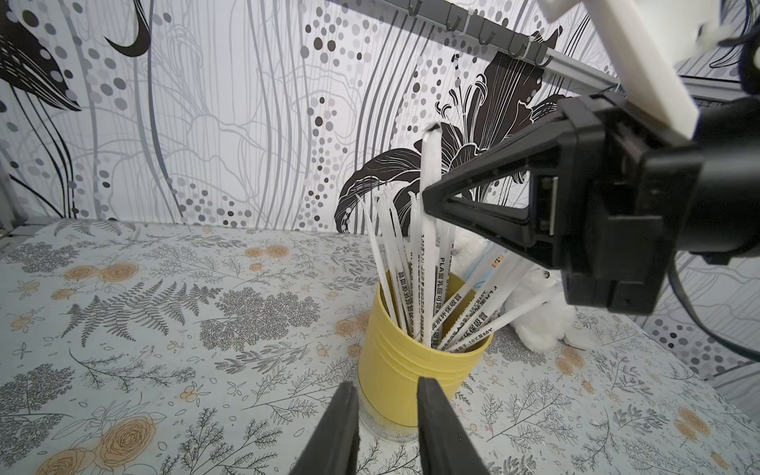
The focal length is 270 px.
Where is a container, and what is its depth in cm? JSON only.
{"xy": [394, 360], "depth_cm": 23.3}
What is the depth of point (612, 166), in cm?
10.7
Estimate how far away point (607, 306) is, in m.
0.113
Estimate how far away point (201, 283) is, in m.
0.401
